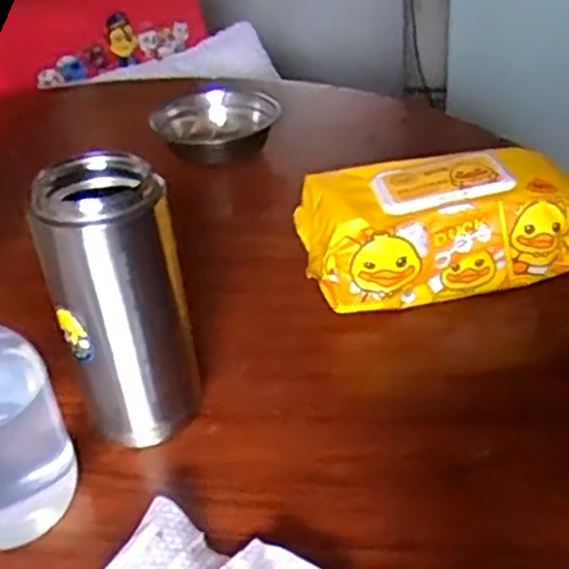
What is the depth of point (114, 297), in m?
0.39
